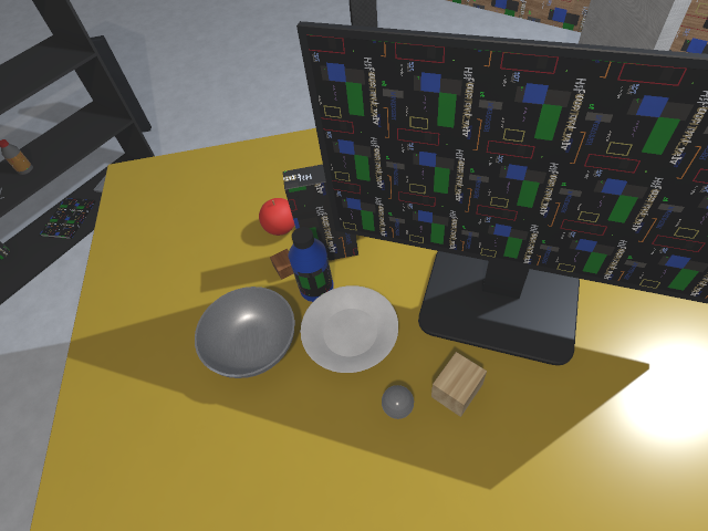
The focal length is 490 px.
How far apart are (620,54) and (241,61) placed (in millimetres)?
2634

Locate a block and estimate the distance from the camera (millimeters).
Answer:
(282, 263), 790 millimeters

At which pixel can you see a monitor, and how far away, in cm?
(516,172), 52.9 cm

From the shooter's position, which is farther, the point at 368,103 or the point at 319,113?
the point at 319,113

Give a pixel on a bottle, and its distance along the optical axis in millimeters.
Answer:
[310,264], 694 millimeters

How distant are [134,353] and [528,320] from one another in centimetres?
59.3

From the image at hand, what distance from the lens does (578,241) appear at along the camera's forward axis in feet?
1.91

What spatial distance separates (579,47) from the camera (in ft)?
1.33

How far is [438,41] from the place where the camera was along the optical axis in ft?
1.44

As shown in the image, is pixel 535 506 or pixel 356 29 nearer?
pixel 356 29

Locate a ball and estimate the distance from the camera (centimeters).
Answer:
[397,402], 62.1 centimeters

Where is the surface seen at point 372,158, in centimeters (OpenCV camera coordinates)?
(2.2, -12.7, 58.0)

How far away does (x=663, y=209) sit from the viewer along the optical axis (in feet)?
1.66

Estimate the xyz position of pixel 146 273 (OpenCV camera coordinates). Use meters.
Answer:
(-0.356, 0.014, 0.836)

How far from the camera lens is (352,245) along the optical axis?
79.2cm

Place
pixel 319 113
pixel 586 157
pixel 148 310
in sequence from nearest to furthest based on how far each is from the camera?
pixel 586 157 < pixel 319 113 < pixel 148 310

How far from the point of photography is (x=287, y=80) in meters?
2.56

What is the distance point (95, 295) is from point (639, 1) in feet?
5.61

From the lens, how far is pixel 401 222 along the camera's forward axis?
2.160ft

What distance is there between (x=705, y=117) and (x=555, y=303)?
0.35 m

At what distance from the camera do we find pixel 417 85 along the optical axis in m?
0.48
